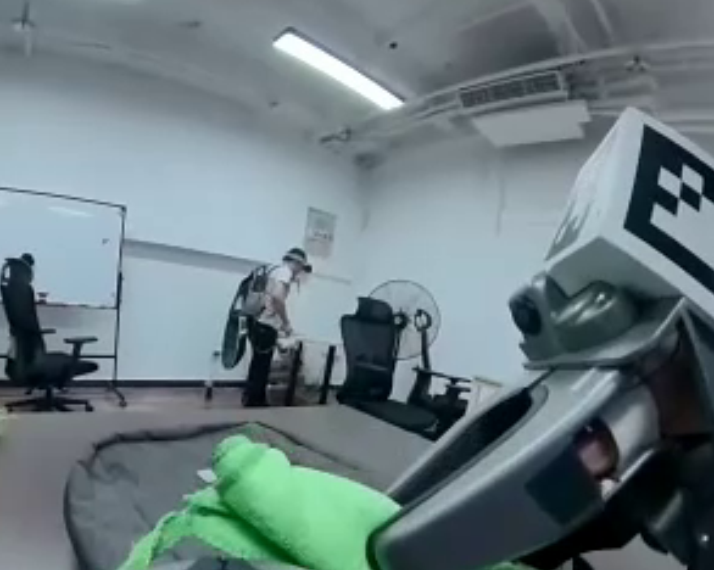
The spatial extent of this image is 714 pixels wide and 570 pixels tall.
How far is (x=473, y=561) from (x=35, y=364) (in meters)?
2.43

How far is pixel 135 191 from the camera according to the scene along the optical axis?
2.90 meters

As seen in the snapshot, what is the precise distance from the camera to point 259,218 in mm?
3856

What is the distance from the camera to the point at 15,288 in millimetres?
1537

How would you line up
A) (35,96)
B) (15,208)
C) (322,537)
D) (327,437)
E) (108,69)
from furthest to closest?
(108,69) > (35,96) > (15,208) > (327,437) > (322,537)

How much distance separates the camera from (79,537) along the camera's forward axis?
0.15 meters

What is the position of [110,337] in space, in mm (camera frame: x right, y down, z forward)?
(-2088, 373, 2662)

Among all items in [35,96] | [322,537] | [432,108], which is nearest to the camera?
[322,537]

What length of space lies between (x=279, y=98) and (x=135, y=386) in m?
3.14

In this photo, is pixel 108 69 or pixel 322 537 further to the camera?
pixel 108 69

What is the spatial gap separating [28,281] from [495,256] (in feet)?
12.65

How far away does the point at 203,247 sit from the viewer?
339.8 cm

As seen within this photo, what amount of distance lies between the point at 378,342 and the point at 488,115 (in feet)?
6.96

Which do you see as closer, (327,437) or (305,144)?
(327,437)

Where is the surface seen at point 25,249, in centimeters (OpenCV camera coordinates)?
(-235.7, -42.3, 202.4)

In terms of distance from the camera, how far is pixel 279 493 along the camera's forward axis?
0.11 m

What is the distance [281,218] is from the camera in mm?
4060

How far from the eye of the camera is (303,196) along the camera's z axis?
426.8cm

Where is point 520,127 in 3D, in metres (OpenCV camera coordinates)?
(1.435, -1.357, 3.297)

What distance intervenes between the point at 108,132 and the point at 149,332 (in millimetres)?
1880

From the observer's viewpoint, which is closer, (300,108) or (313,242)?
(300,108)

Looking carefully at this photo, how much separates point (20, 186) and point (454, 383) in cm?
390.1

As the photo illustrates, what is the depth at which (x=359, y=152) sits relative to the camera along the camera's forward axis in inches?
188.14
